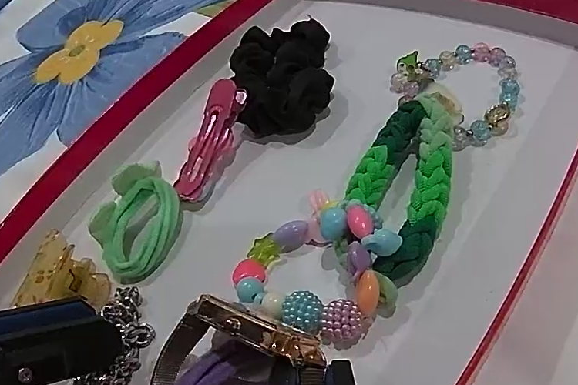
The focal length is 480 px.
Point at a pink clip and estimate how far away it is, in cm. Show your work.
Location: (213, 148)
Endpoints: (190, 202), (235, 86)
Span in pixels = √((235 − 190)² + (202 − 86)²) = 124 px
True span ≈ 5.6 cm
Distance from the camera = focal length × true span / span in pixels = 480 × 5.6 / 124 = 21.7 cm
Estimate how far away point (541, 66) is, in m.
0.190
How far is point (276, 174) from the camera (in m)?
0.202
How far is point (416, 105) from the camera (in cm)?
17.2
